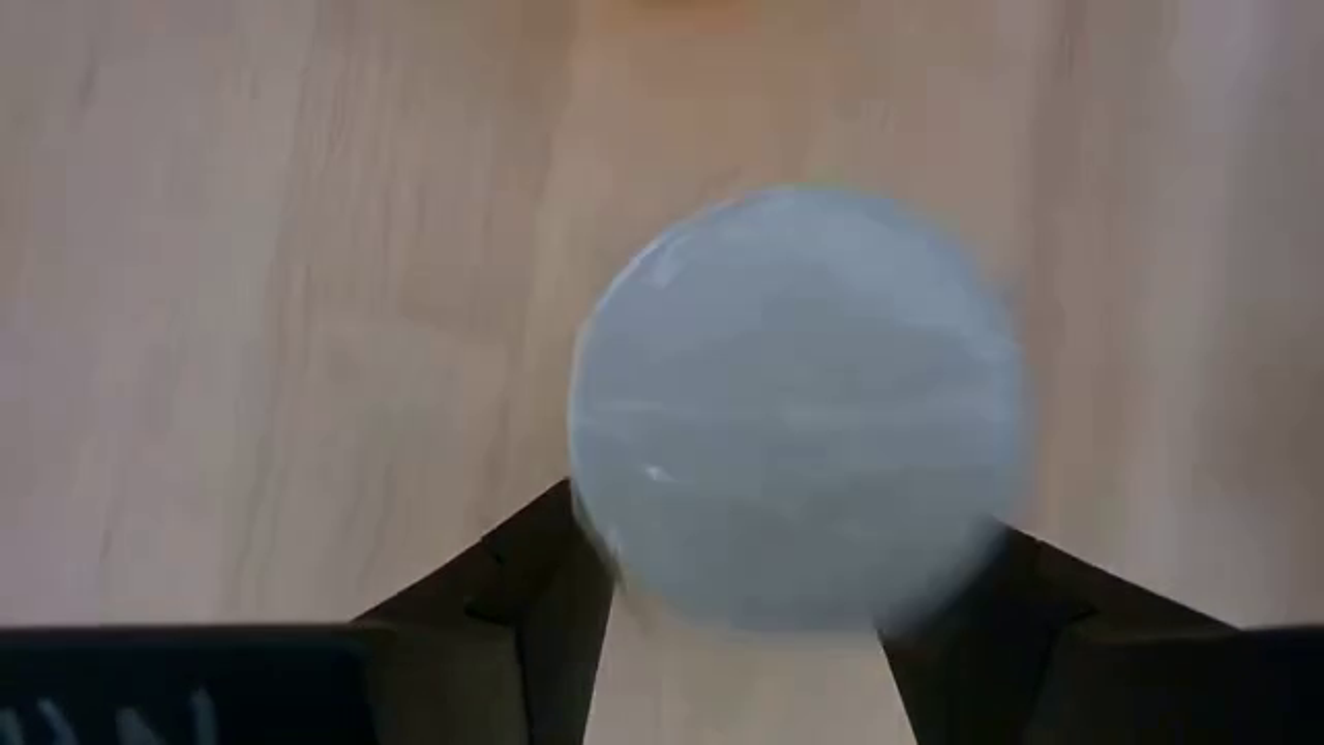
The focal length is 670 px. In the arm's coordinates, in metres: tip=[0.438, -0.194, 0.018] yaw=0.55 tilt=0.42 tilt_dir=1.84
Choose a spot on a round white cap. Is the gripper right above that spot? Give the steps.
Round white cap: pixel (795, 404)
Spot straight below the gripper: (729, 495)
Error right in the picture: about 0.000 m
Error up in the picture: about 0.014 m
Picture right, in the arm's axes = (cos(yaw), sin(yaw)) = (cos(0.55), sin(0.55)) = (0.853, 0.523)
Picture up, in the arm's axes = (-sin(yaw), cos(yaw)) = (-0.523, 0.853)
Move = error right * picture right + error up * picture up = 0.000 * (0.853, 0.523) + 0.014 * (-0.523, 0.853) = (-0.007, 0.012) m
Target = tip + move = (0.438, -0.194) + (-0.007, 0.012) = (0.431, -0.182) m
Distance to move = sqrt((-0.007)^2 + 0.012^2) = 0.014 m
Lined up (within 0.02 m)? 0.014 < 0.02, so yes
